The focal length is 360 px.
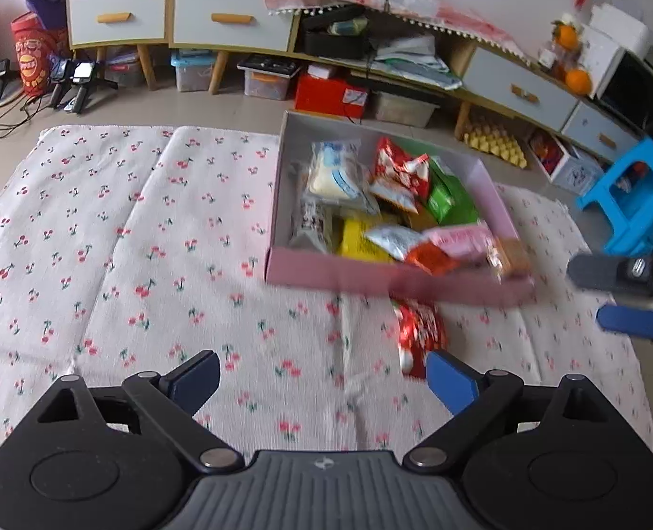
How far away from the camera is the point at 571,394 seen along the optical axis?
0.253ft

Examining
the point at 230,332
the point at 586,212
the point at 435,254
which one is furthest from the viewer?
the point at 586,212

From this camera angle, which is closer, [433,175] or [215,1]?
[433,175]

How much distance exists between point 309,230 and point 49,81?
1.300 meters

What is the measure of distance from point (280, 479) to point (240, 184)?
31.7cm

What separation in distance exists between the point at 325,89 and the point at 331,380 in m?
0.985

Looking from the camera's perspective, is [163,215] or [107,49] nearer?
[163,215]

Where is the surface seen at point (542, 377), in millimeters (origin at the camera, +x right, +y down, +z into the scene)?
(207, 107, 281)

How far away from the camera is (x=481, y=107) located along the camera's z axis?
4.099 feet

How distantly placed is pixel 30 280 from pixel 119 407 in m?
0.245

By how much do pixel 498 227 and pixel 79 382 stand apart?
1.281 ft

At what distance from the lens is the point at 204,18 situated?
0.797 meters

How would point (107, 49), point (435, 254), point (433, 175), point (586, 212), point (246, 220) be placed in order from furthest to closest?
point (586, 212)
point (107, 49)
point (433, 175)
point (246, 220)
point (435, 254)

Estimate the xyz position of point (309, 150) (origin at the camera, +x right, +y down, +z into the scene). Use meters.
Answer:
(-0.019, -0.128, 0.382)

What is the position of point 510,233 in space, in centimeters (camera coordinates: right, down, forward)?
(19.5, -3.4, 33.8)

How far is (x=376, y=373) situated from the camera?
25.3 centimetres

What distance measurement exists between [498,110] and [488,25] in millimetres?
303

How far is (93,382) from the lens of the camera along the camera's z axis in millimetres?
195

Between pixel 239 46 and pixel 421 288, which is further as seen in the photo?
pixel 239 46

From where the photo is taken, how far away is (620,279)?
0.109 m

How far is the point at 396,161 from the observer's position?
35.3cm

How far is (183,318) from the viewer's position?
24.3 cm

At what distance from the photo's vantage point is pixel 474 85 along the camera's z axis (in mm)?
964
